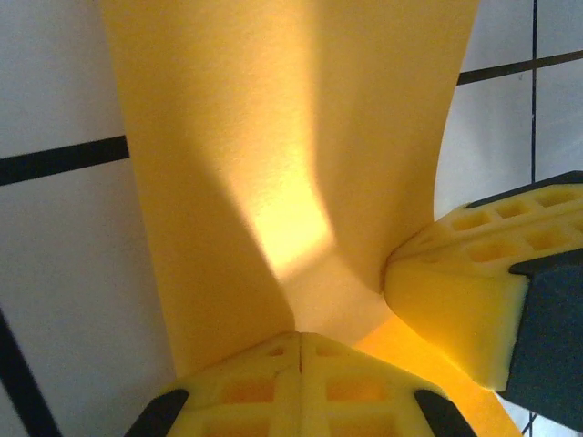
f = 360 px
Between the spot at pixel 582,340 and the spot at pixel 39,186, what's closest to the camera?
the spot at pixel 39,186
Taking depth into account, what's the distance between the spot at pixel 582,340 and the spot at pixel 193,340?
~8.6 centimetres
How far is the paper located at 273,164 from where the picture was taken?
~7.9 centimetres
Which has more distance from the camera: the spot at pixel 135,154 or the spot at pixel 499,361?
the spot at pixel 499,361
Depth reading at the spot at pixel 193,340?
~7.5 centimetres
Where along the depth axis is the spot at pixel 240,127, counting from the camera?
~7.2 centimetres
